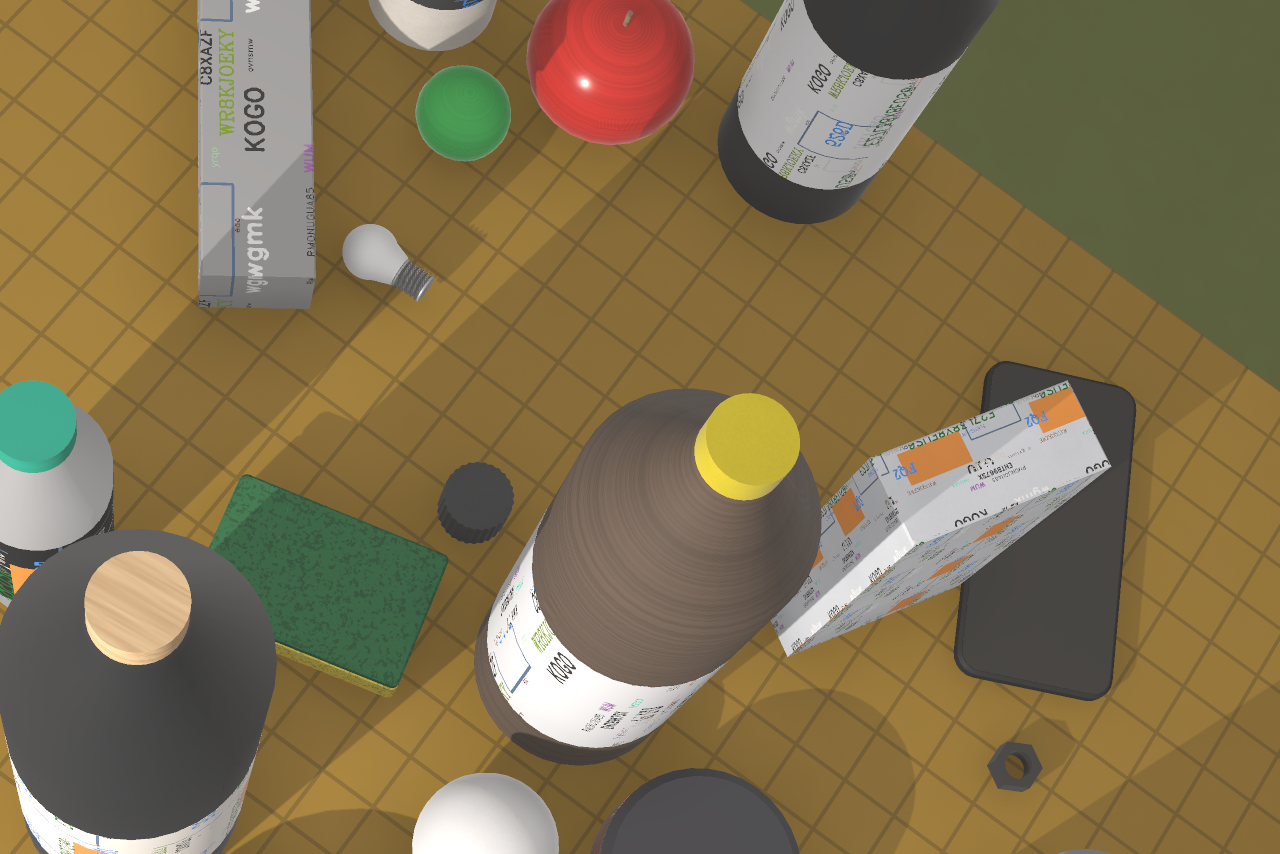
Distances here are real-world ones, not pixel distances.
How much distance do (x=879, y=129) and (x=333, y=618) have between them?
31.0 cm

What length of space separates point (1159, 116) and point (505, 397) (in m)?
1.110

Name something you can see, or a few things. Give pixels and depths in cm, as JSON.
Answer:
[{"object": "phone", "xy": [1057, 567], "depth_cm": 108.0}, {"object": "nut", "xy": [1026, 760], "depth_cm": 105.1}]

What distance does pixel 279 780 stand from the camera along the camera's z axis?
0.988 m

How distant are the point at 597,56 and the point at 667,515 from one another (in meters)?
0.339

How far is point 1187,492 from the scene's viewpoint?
1.114 meters

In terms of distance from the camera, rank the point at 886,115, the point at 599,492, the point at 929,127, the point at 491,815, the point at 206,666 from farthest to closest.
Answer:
the point at 929,127, the point at 886,115, the point at 491,815, the point at 599,492, the point at 206,666

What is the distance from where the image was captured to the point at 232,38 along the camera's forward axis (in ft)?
3.434

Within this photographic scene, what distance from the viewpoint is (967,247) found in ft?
3.713

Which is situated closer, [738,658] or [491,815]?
[491,815]

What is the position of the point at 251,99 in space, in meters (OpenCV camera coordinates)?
(-0.168, -0.142, 1.039)

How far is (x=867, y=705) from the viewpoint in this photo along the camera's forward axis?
105.0 cm

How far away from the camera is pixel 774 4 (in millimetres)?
1981

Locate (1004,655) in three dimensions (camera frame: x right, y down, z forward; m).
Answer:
(0.161, 0.101, 1.061)

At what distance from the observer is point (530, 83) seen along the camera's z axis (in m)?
1.079

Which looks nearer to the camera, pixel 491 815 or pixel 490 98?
pixel 491 815

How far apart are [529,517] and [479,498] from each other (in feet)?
0.110

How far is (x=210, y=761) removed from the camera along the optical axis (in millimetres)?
747
